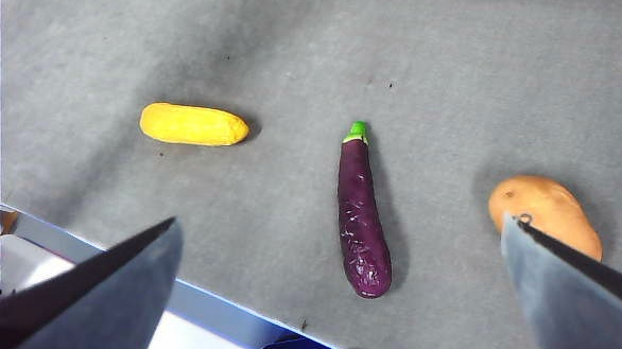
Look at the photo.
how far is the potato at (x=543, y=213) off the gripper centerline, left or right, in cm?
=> 14.4 cm to the right
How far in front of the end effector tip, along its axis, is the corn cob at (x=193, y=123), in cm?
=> 36.1 cm
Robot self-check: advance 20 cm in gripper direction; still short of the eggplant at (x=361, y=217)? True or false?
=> true
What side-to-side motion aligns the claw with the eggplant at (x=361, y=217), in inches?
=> 0.5 in to the right
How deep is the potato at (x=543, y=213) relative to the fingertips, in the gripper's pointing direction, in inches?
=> 7.5 in
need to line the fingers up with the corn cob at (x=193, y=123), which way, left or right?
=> left
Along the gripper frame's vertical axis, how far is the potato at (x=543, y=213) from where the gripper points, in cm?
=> 10.8 cm down
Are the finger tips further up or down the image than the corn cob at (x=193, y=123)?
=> down
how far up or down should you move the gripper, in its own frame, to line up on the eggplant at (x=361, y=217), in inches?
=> 5.6 in down
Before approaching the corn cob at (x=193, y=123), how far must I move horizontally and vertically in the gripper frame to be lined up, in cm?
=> 16.2 cm to the left, 9.8 cm down
